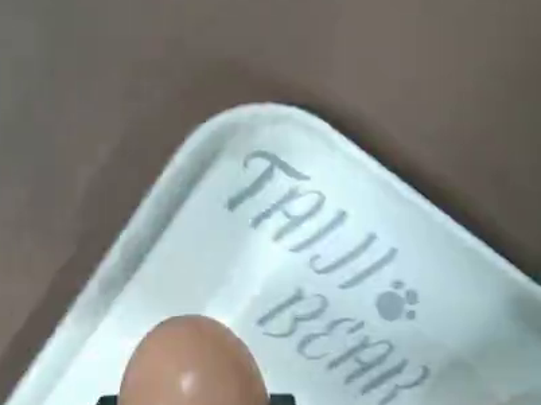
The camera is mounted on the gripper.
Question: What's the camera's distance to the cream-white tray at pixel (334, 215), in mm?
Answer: I'd say 185 millimeters.

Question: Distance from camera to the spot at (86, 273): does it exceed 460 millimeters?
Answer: No.

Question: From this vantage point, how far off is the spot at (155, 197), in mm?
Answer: I'd estimate 172 millimeters.

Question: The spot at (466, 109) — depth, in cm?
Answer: About 18.5 centimeters from the camera.

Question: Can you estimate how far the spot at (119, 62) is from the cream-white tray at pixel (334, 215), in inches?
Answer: It comes to 3.6 inches.

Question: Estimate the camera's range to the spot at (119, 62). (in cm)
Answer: I'd estimate 17.6 centimeters.

